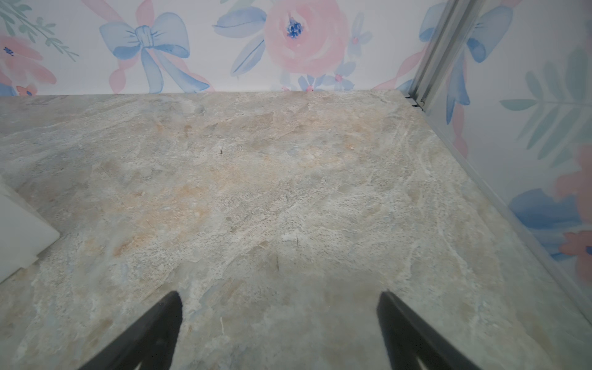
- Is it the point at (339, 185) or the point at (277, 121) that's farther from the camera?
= point at (277, 121)
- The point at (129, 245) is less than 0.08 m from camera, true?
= Nope.
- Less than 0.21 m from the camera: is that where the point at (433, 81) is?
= Nope.
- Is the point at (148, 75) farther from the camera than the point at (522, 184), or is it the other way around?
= point at (148, 75)
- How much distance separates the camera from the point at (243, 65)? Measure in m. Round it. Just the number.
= 0.37
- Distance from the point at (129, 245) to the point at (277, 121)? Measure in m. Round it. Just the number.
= 0.23
